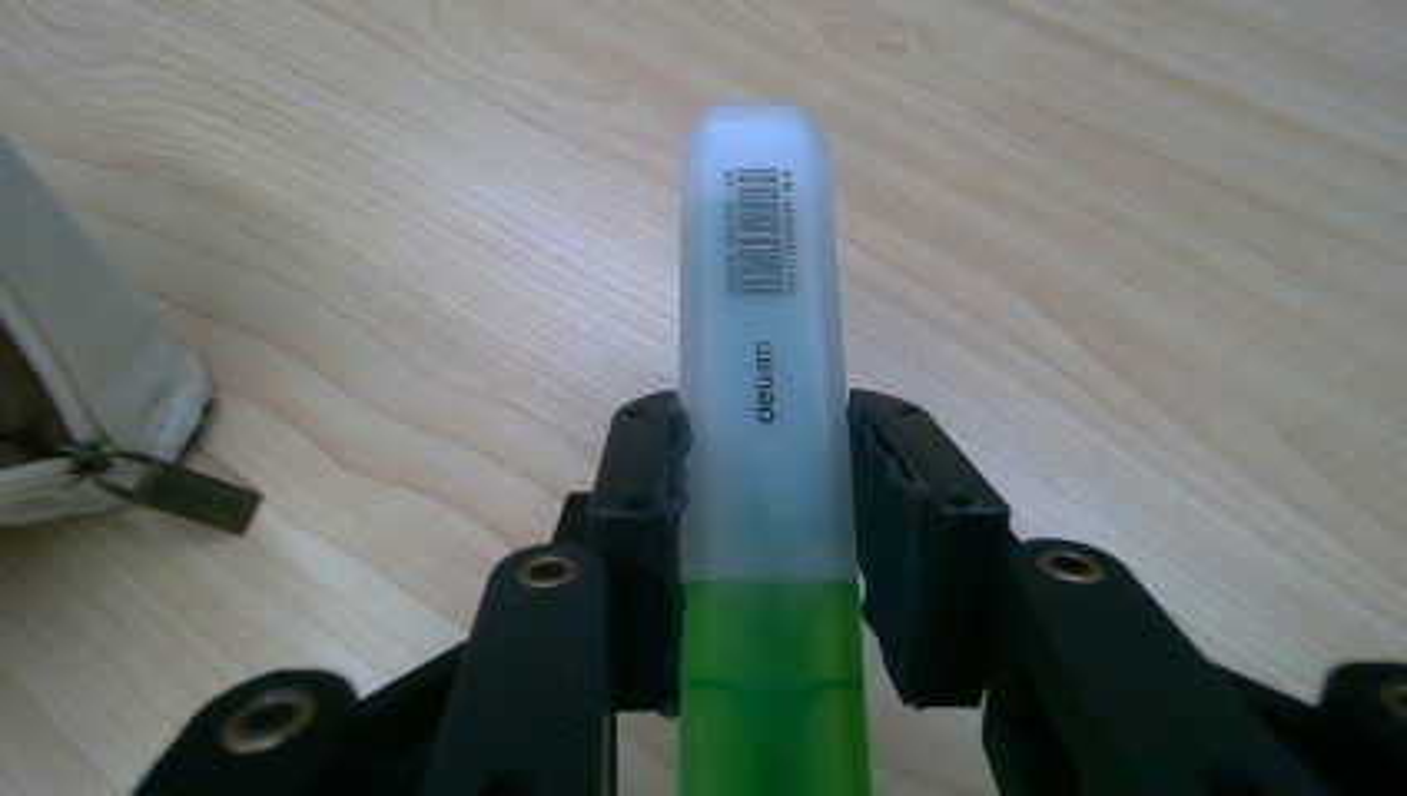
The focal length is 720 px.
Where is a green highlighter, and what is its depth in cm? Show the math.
Location: (764, 432)
Endpoints: (691, 451), (847, 451)
Apparent span = 847 - 691 = 156 px
True span ~ 1.9 cm
Depth = focal length * true span / apparent span = 720 * 1.9 / 156 = 8.8 cm
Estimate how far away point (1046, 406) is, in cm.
17.0
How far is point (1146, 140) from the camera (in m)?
0.20
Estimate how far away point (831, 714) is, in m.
0.08
